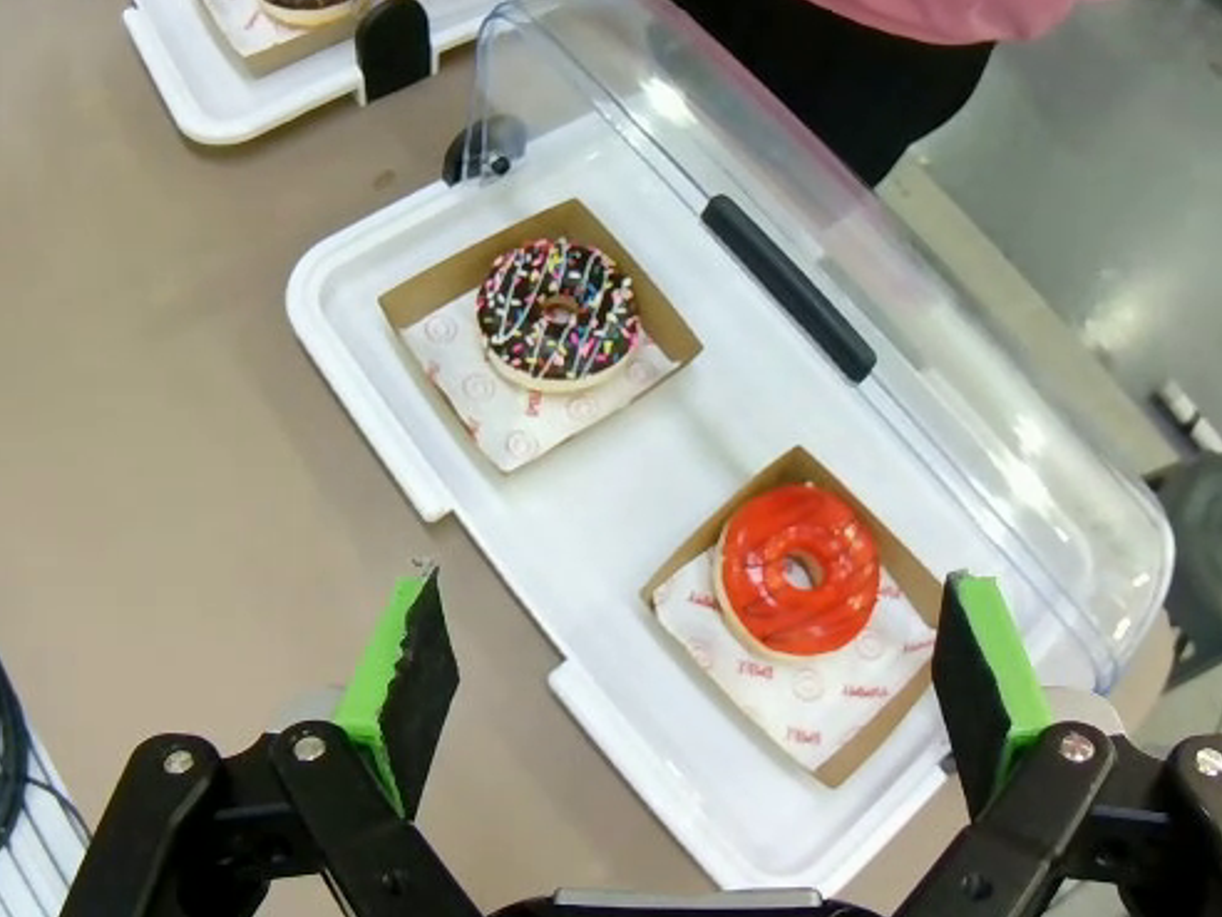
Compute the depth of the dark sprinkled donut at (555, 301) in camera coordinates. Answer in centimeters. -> Somewhere near 50.5 centimeters.
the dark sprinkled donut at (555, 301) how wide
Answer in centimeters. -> It's about 9.0 centimeters across.
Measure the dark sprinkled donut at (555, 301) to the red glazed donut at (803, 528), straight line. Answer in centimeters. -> It comes to 18.6 centimeters.
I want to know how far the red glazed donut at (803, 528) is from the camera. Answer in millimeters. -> About 471 millimeters from the camera.
